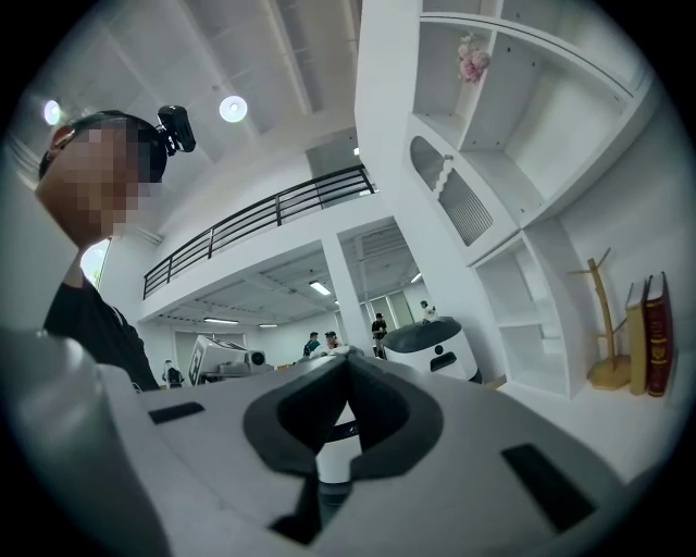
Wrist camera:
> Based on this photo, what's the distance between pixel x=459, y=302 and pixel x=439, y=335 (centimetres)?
Approximately 43.3cm.
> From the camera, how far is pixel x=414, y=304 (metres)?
Approximately 5.994m.
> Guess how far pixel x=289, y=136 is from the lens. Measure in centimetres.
Approximately 303.5cm.
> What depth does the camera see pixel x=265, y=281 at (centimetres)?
Approximately 306.3cm.
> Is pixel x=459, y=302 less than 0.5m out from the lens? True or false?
False.
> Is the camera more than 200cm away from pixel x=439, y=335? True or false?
False.
